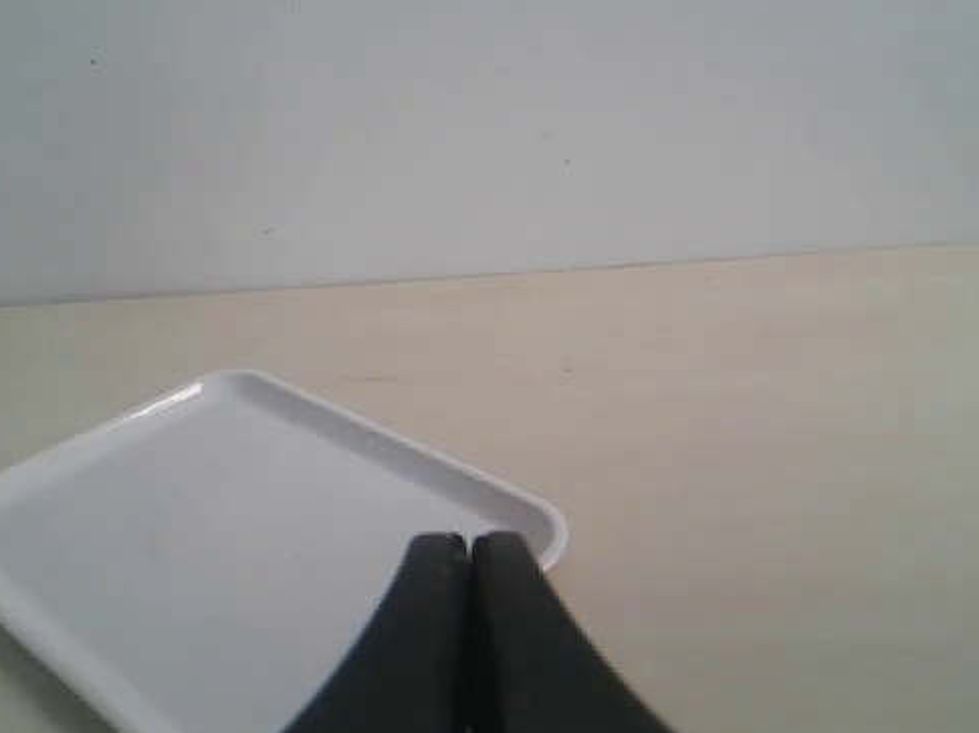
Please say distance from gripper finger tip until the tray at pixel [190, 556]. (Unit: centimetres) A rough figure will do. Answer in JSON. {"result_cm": 36}
